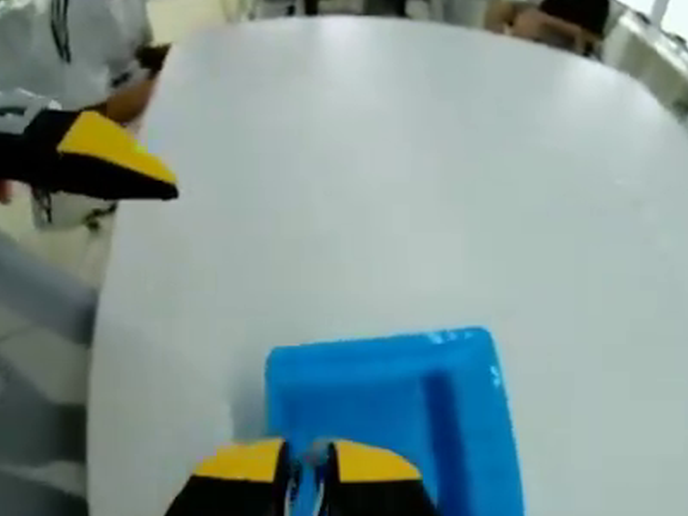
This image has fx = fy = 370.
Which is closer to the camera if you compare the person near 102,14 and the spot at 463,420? the spot at 463,420
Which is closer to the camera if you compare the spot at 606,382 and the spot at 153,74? the spot at 606,382
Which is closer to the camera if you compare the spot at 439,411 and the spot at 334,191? the spot at 439,411
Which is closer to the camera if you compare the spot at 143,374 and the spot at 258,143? the spot at 143,374
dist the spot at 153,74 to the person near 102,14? 22.9 centimeters
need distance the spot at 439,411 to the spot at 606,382 15.8 centimeters
